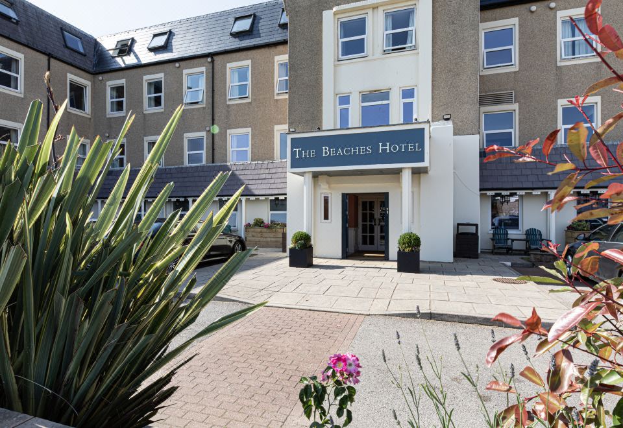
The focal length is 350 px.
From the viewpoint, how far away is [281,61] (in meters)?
15.9

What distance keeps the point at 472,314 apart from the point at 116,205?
5094mm

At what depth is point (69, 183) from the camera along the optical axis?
1553 mm

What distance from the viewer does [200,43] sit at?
57.6 ft

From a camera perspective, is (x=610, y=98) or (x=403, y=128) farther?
(x=610, y=98)

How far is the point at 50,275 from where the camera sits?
1324mm

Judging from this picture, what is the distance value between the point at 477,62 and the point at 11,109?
18.5 meters

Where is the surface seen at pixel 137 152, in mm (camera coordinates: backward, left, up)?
(-18047, 9082, 3230)

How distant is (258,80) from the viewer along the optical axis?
1611 cm

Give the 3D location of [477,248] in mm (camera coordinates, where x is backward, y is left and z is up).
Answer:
(-11461, -5510, -1128)

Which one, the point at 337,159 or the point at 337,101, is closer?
the point at 337,159

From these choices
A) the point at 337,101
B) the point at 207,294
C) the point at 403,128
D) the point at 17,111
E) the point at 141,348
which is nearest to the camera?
the point at 141,348

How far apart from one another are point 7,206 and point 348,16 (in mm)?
13262

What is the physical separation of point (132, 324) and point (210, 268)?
29.4ft

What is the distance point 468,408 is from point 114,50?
75.5ft

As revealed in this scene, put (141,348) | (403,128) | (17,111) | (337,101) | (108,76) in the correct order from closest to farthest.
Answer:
(141,348) < (403,128) < (337,101) < (17,111) < (108,76)

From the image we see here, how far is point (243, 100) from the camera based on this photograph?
16375 mm

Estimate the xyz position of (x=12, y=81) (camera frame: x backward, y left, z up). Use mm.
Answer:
(-14984, 12934, 5744)

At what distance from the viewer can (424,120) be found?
11.2 metres

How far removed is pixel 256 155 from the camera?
633 inches

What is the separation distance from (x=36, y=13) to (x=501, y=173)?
880 inches

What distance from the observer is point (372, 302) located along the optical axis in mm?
6062

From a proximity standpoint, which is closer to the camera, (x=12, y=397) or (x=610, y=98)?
(x=12, y=397)
